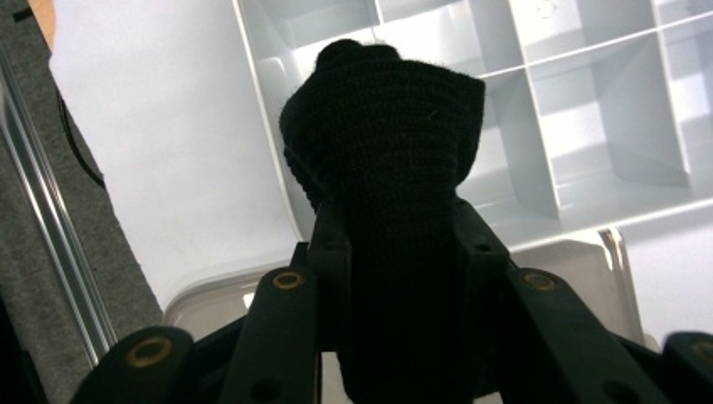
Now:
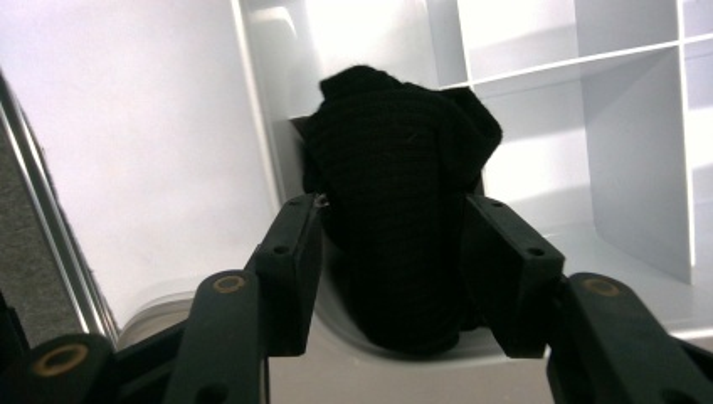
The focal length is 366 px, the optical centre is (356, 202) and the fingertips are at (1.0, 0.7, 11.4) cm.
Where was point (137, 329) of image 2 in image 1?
[177, 307]
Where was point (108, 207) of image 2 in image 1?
[151, 213]
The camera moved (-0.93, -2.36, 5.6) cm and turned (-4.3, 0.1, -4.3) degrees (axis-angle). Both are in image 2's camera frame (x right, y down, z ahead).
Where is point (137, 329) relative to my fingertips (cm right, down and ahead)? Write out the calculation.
Same point in image 1: (177, 307)
Lens distortion: small
Without the rotation = (177, 307) rotated by (4.3, -0.1, 4.3) degrees = (173, 265)
Shift in y = 265 - 329 = -64 px
Pixels from centre = 265 - 202 = 63 px
Depth = (focal length · move down - pixels from centre · move ahead) / shift = (366 · (-2.36) - 63 · 5.6) / (-64) = (-863.76 - 352.8) / (-64) = -1216.56 / (-64) = 19.0 cm
Right of the camera ≈ -11.5 cm
Down from the camera ≈ 6.7 cm
From the fingertips = (right, down, depth) - fingertips = (-11.5, 6.7, 19.0) - (1.0, 0.7, 11.4) = (-12.5, 6.0, 7.6) cm
Between the fingers? no
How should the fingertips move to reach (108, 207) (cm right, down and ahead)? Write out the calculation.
Same point in image 1: (151, 213)
Lens distortion: small
Without the rotation = (151, 213) rotated by (4.3, -0.1, 4.3) degrees = (151, 170)
Shift in x = 151 - 108 = 43 px
Pixels from centre = 151 - 356 = -205 px
Depth = (focal length · move right - pixels from centre · move ahead) / shift = (366 · (-0.93) - (-205) · 5.6) / 43 = (-340.38 - (-1148)) / 43 = 807.62 / 43 = 18.8 cm
Right of the camera ≈ -12.9 cm
Down from the camera ≈ 0.3 cm
From the fingertips = (right, down, depth) - fingertips = (-12.9, 0.3, 18.8) - (1.0, 0.7, 11.4) = (-13.9, -0.4, 7.4) cm
Between the fingers? no
